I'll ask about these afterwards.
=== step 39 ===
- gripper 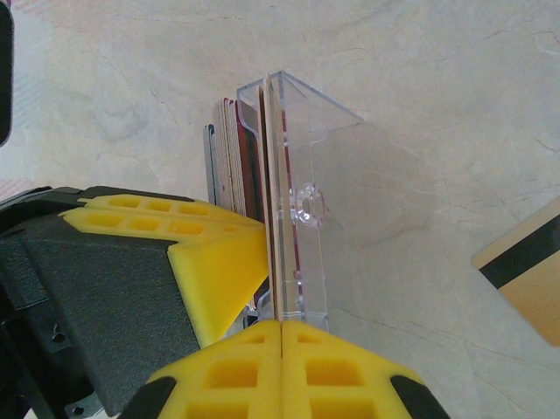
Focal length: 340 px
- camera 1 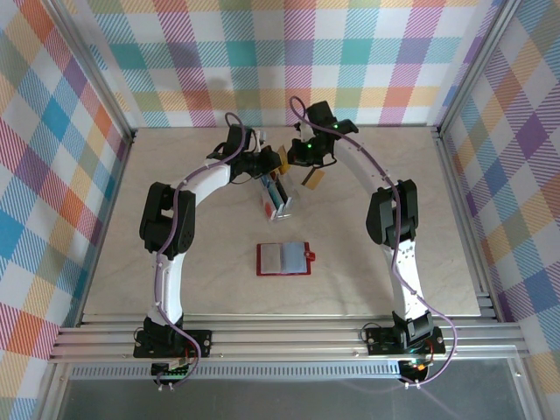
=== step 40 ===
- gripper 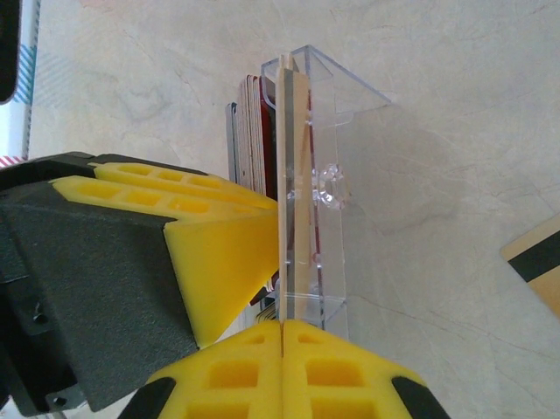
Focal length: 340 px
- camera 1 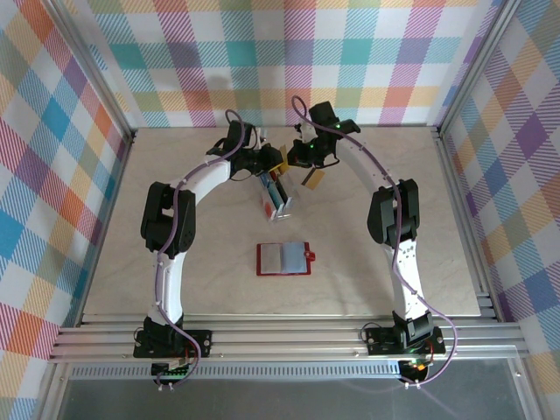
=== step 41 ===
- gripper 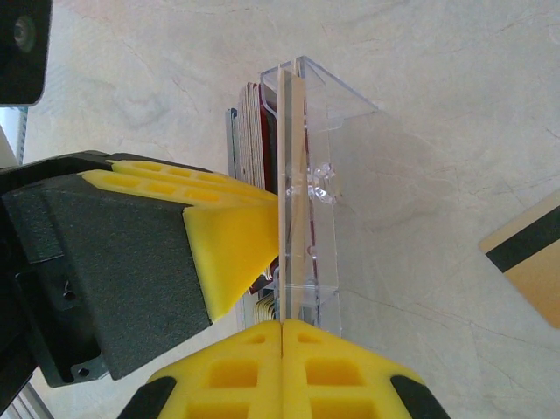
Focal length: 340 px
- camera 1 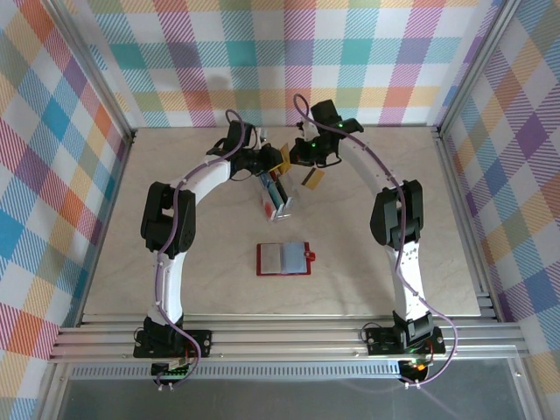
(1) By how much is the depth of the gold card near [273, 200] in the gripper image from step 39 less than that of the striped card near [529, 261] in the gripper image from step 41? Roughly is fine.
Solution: 3 inches
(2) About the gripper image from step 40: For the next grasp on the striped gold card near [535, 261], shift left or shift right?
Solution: right
